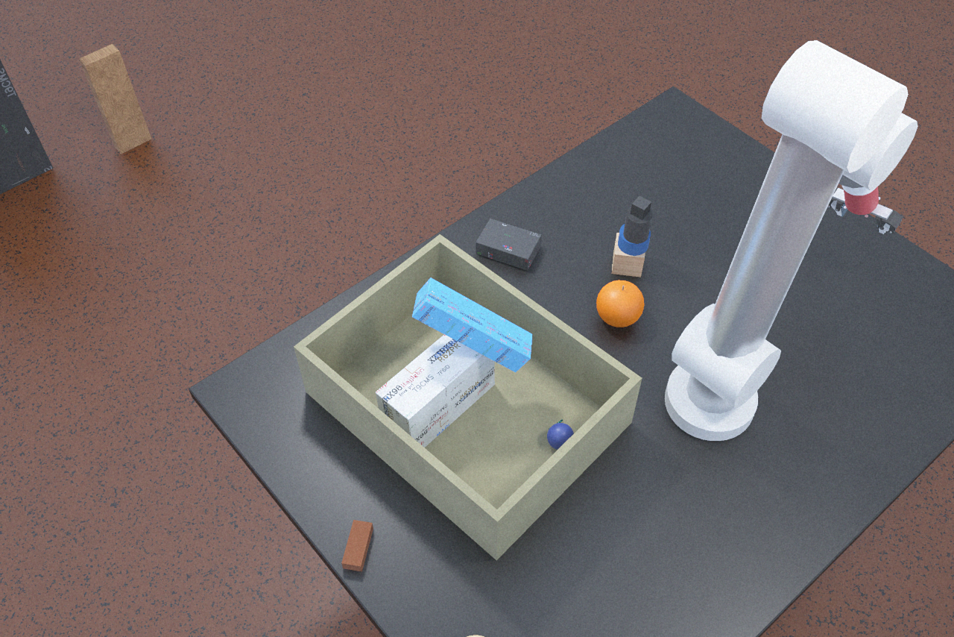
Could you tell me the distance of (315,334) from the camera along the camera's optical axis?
139.0cm

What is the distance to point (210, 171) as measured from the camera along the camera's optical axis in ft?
9.094

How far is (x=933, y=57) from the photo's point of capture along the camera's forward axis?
3069 millimetres

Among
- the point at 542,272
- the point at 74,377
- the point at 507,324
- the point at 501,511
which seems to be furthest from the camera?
the point at 74,377

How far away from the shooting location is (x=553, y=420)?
4.708 feet

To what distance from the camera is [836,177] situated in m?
1.077

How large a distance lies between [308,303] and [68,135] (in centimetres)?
102.3

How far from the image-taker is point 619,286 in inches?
59.31

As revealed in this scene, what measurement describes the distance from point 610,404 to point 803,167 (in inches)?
16.58

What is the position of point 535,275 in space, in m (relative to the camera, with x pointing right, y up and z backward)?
(0.099, 0.072, -1.612)

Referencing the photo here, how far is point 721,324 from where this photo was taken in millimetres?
1276

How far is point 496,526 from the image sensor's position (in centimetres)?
122.4

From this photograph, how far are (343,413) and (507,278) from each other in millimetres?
384

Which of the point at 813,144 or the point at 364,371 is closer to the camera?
the point at 813,144

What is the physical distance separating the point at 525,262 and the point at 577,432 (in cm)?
40.5

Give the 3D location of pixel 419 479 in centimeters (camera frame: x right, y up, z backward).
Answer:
(-8.0, -22.5, -133.1)

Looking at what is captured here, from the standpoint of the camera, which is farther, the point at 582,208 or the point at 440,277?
the point at 582,208

